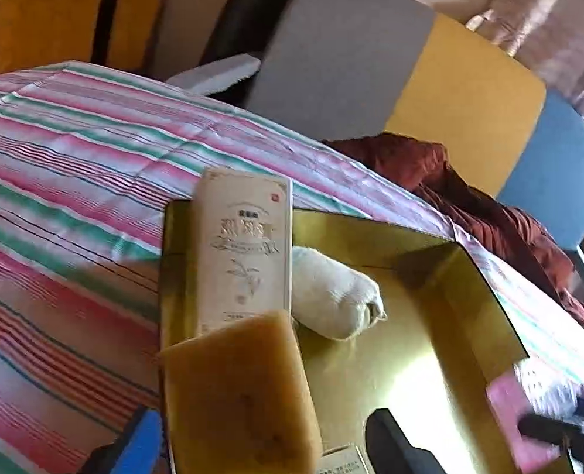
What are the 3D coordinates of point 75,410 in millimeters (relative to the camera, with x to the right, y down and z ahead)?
(-117, 89, 152)

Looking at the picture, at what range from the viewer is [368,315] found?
244 millimetres

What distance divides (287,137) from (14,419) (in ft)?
1.503

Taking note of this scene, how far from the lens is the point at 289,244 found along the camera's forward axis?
0.201m

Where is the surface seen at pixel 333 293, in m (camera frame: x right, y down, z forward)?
(0.027, 0.036, 0.233)

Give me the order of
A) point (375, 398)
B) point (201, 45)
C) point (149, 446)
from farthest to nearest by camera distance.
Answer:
point (201, 45), point (375, 398), point (149, 446)

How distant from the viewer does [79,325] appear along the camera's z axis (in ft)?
0.632

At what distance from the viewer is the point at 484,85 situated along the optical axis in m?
0.840

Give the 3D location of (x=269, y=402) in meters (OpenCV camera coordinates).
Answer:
(-0.009, 0.071, 0.143)

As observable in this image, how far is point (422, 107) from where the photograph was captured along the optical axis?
0.898 meters

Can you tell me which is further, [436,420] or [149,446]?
[436,420]

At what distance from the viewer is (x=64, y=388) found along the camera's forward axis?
0.520 ft

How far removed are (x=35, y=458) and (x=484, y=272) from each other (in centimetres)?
50.4

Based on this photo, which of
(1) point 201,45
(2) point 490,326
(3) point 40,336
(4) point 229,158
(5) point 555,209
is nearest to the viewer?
(3) point 40,336

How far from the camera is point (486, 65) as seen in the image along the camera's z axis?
0.823m

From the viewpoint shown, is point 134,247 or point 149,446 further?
point 134,247

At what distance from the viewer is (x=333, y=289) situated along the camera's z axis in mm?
235

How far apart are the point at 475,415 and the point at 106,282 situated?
0.307 m

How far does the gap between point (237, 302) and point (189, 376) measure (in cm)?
5.1

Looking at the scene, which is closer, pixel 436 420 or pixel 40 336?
pixel 40 336

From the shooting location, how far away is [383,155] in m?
0.599

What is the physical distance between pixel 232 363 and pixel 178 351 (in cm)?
2.4

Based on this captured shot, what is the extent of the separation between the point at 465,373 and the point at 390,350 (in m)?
0.083
